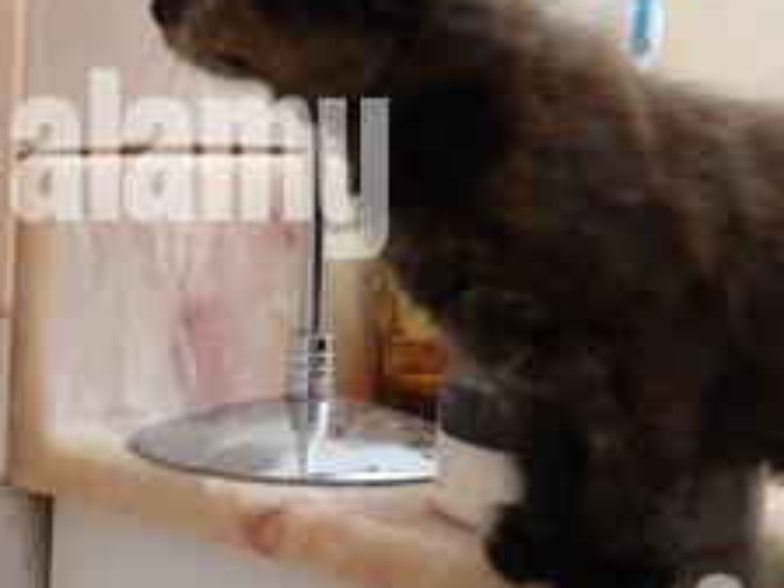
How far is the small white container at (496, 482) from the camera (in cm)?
64.3
